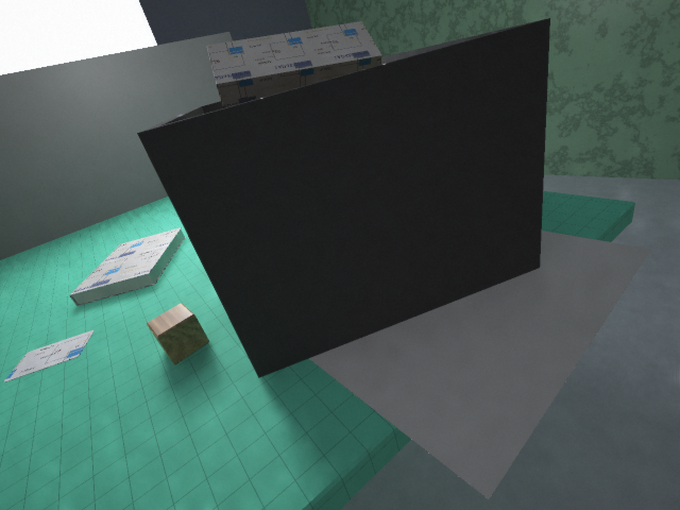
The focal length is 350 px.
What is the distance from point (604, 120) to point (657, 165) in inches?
16.34

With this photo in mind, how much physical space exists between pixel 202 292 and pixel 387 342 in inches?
11.40

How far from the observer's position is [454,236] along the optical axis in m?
0.314

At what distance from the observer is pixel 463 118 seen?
271 millimetres

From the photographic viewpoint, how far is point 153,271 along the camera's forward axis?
55.4 centimetres

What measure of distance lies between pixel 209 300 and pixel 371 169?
1.001 feet

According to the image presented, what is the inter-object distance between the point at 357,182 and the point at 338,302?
0.350 feet

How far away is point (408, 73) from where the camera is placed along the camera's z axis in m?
0.246

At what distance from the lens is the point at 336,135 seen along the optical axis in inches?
9.82

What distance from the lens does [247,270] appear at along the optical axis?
0.273 metres

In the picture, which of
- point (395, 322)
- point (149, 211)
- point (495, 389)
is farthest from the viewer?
point (149, 211)

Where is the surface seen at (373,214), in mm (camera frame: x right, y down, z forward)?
(27, -33, 283)

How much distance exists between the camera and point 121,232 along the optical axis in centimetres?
85.4

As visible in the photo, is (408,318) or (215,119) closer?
(215,119)

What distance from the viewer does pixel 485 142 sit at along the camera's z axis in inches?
11.19

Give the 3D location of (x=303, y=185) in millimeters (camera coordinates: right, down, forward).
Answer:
(-27, -51, 258)

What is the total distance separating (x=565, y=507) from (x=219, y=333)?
3.326ft

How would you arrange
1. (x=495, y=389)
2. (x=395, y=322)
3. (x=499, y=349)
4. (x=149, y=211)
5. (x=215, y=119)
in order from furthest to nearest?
(x=149, y=211) → (x=395, y=322) → (x=499, y=349) → (x=495, y=389) → (x=215, y=119)

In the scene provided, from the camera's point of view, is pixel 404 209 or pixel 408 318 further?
pixel 408 318

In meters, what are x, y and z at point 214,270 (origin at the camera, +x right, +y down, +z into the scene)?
(-0.096, 0.012, 0.266)

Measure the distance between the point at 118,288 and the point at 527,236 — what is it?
1.865 ft

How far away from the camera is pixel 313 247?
280 mm
